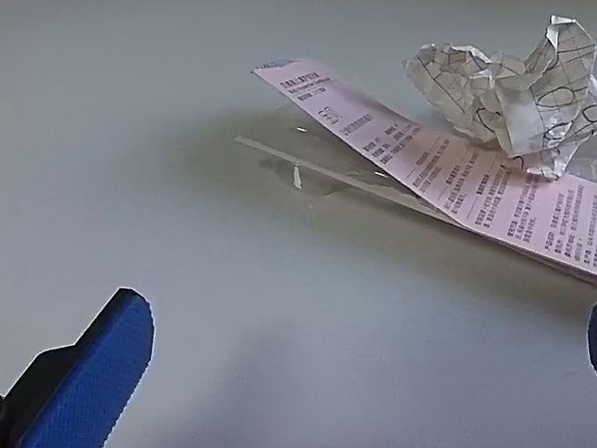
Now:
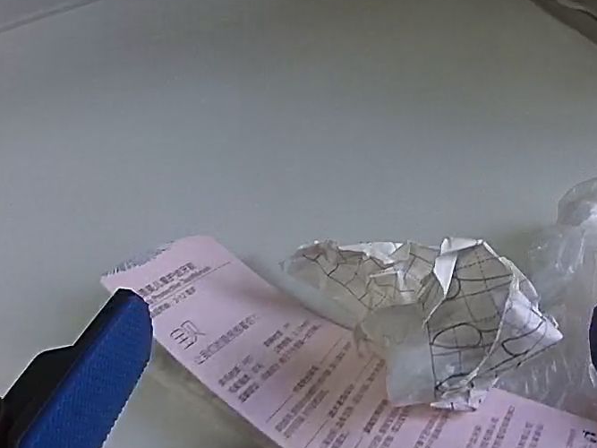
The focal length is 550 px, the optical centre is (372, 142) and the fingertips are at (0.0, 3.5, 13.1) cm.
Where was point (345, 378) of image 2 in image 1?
[452, 161]
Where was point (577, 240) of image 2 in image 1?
out of view
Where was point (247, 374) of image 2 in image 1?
[381, 148]
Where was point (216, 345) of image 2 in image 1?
[353, 125]
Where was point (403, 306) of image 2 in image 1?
[514, 77]
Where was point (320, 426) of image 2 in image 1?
[443, 189]
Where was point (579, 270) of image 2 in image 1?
out of view
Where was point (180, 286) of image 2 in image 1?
[313, 85]
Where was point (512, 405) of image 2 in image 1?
[581, 183]
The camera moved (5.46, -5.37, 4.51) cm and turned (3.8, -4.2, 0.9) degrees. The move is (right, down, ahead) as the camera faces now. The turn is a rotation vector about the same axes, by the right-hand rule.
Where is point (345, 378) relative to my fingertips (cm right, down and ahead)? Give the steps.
Same point in image 1: (452, 161)
Lens distortion: too large to triangulate
Estimated depth ~ 16.1 cm
Right of the camera ~ -0.8 cm
Down from the camera ~ 7.4 cm
Offset = (right, down, depth) - fingertips = (-0.8, 7.4, 16.1) - (0.0, 3.5, 13.1) = (-0.8, 3.9, 3.0) cm
Between the fingers? no
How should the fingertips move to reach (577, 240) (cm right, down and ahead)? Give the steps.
Same point in image 1: out of view, so can't triangulate
Estimated depth ~ 17.3 cm
Right of the camera ~ 6.9 cm
Down from the camera ~ 3.3 cm
Offset = (right, down, depth) - fingertips = (6.9, 3.3, 17.3) - (0.0, 3.5, 13.1) = (6.9, -0.2, 4.2) cm
Between the fingers? no
